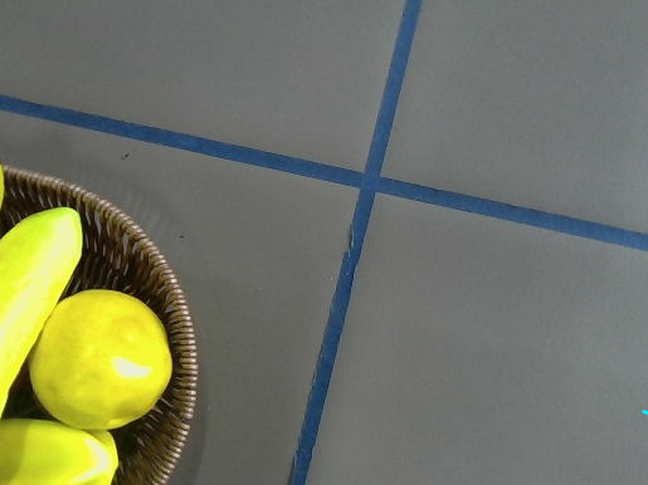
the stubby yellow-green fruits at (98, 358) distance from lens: 29.6 centimetres
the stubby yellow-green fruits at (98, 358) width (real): 6.8 centimetres
